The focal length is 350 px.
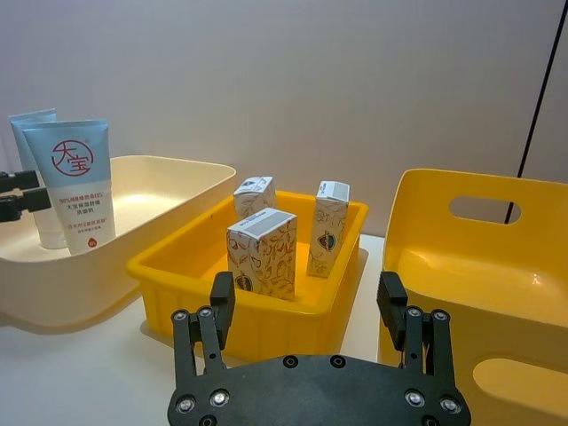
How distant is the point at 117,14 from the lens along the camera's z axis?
1.813 feet

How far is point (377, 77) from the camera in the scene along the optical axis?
45.2cm

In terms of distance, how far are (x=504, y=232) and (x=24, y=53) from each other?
0.866 m

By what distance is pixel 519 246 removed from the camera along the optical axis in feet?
1.416

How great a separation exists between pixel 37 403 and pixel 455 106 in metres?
0.511

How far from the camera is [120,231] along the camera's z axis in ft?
1.721

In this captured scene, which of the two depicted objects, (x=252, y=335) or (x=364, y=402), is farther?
(x=252, y=335)

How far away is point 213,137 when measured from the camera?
1.878 ft

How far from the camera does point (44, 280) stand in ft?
0.966

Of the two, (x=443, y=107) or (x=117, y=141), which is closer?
(x=443, y=107)

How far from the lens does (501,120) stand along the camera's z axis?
1.373ft

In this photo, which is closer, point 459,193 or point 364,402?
point 364,402

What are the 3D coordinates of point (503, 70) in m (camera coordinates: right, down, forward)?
(0.253, -0.166, 0.400)

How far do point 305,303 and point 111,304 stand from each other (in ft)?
0.642

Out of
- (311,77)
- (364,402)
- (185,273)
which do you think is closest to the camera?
(364,402)

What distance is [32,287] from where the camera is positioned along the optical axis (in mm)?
296

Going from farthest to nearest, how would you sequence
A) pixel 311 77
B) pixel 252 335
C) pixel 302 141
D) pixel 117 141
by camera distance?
pixel 117 141, pixel 302 141, pixel 311 77, pixel 252 335

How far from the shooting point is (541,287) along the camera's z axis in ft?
1.330

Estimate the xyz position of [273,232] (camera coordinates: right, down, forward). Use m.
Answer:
(-0.010, 0.017, 0.296)

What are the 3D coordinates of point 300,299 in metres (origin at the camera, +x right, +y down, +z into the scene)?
(0.016, 0.093, 0.374)

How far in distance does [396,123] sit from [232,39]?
0.861 ft

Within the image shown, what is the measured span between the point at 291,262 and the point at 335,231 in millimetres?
72

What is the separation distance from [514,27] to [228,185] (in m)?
0.399
